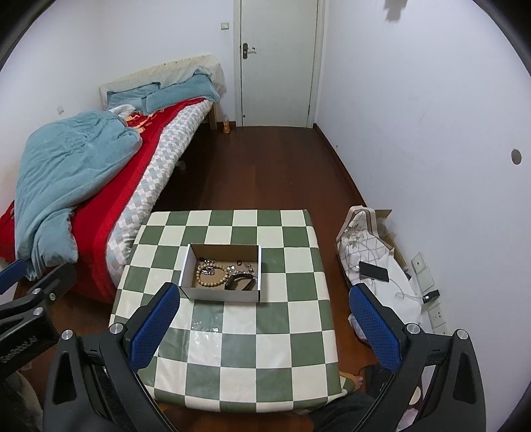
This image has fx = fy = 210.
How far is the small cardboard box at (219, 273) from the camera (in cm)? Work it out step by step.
Real size ≈ 13.5 cm
Edges: (219, 301), (221, 244)
Size in pixels = √((221 - 219)² + (301 - 244)²) = 57 px
Depth = focal length · real size / size in pixels = 210 · 13.5 / 57 = 49.7 cm
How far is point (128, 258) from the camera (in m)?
0.512
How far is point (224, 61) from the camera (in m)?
1.590
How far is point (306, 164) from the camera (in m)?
1.669
